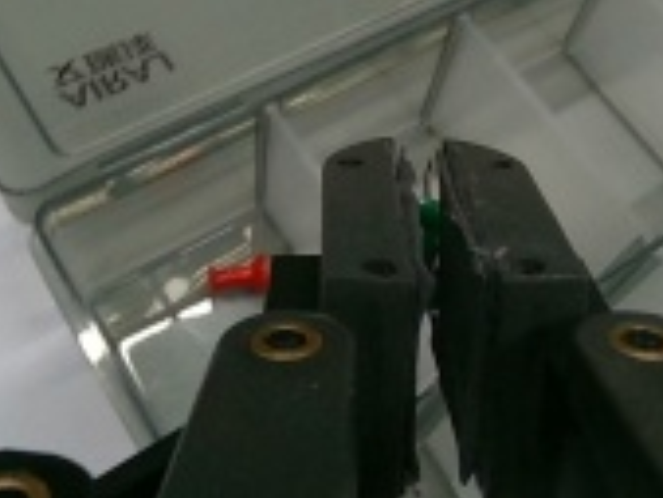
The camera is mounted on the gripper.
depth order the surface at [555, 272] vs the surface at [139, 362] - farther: The surface at [139, 362].
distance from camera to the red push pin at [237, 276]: 19 centimeters.
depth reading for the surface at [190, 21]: 21 centimeters.
